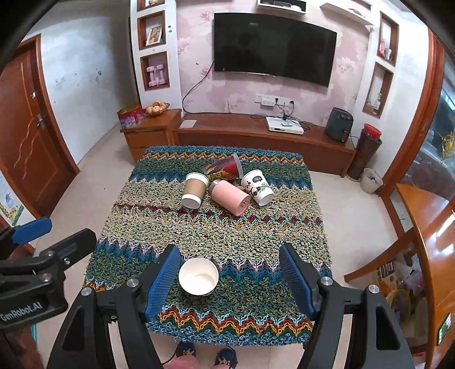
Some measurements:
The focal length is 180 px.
- If someone denied that the white paper cup at [198, 276] is farther from the camera than the pink tumbler, would they be wrong or right?
- Right.
- Scanning this photo from bottom to top, which of the white paper cup at [198, 276] or the pink tumbler do you reach last?
- The pink tumbler.
- With only the camera's flash as light, would the white paper cup at [198, 276] receive less flash light than the pink tumbler?
- No.
